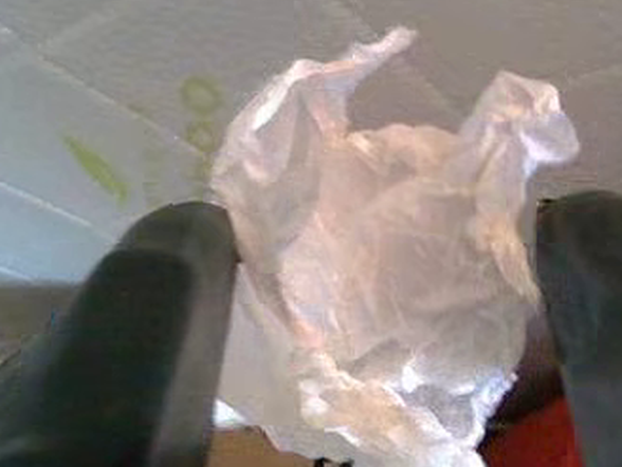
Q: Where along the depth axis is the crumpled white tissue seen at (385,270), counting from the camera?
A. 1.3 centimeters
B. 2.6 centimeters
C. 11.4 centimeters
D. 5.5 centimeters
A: C
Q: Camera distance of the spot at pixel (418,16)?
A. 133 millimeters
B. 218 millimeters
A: B
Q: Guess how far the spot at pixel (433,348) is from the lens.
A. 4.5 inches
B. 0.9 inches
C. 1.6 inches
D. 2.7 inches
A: A
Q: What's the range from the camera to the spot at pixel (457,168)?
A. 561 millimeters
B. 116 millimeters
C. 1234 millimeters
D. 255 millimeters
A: B
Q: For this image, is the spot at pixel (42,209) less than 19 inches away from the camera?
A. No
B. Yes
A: B
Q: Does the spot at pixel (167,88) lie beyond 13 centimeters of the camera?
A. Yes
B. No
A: A
